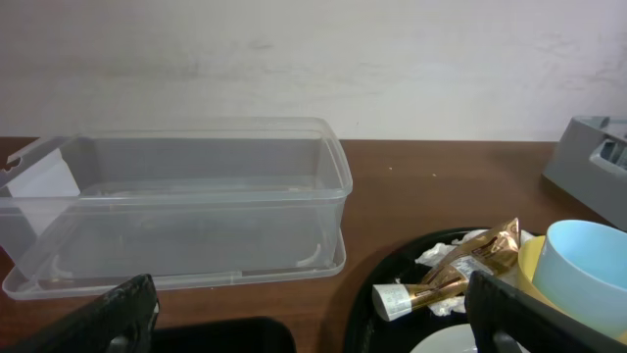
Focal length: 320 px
If something struck the light-blue cup @ 580,277 on its right as seen in the photo, would the light-blue cup @ 580,277 move toward the middle or the edge of the frame?
[A] the edge [B] the middle
B
If the image were rotated by two quarter turns, would the gold-brown wrapper @ 486,254 sit on the left or right?
[A] left [B] right
A
If the robot was trying to centre the gold-brown wrapper @ 486,254, did its aim overshoot to the right?
[A] no [B] yes
A
